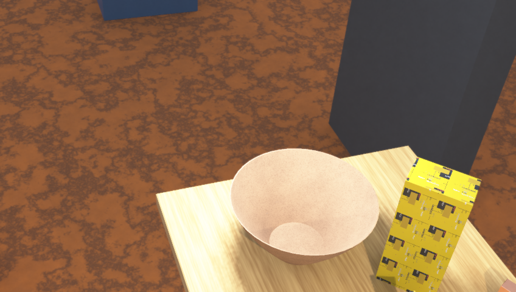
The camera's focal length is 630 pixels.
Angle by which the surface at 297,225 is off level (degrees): 2
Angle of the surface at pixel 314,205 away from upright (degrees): 36
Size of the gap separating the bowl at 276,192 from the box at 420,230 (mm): 24
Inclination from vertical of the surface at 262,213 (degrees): 36
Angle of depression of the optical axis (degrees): 40
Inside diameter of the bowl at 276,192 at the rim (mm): 245
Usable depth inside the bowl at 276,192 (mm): 114
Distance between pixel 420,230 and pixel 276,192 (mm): 281
